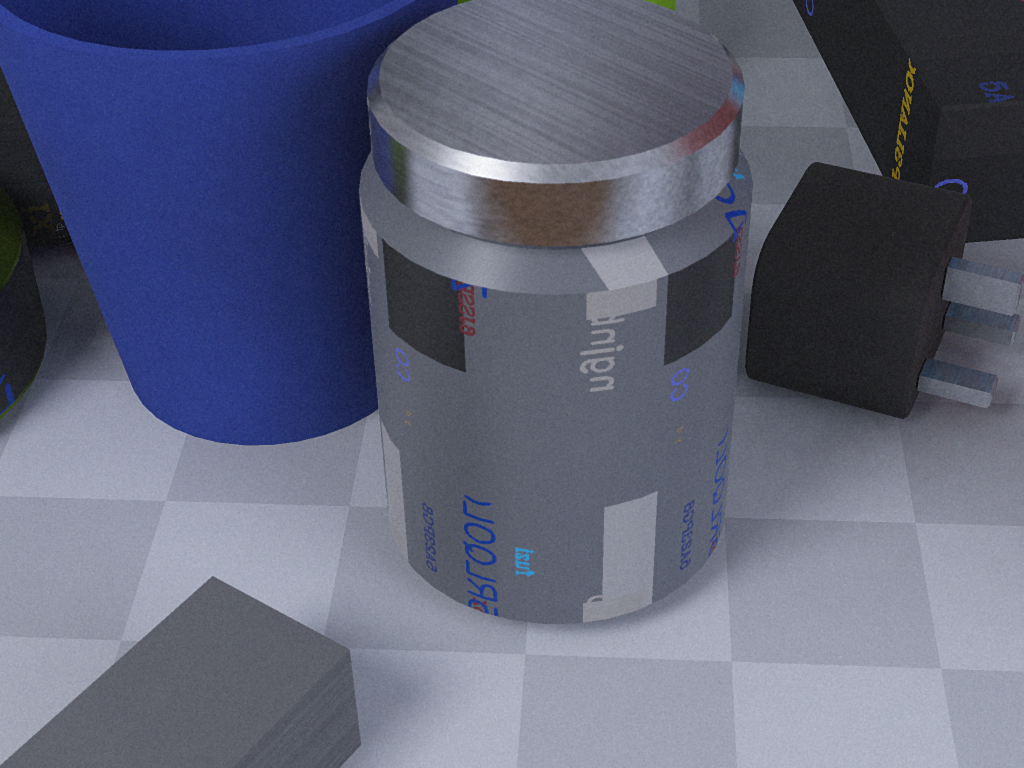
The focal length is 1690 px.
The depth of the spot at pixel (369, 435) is 0.349 meters.
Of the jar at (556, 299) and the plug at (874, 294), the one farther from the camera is the plug.
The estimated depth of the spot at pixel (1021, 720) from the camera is 0.289 meters.
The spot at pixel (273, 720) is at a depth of 0.261 meters.
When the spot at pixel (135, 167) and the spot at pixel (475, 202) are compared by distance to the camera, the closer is the spot at pixel (475, 202).
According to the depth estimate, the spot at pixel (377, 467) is 0.341 meters from the camera.
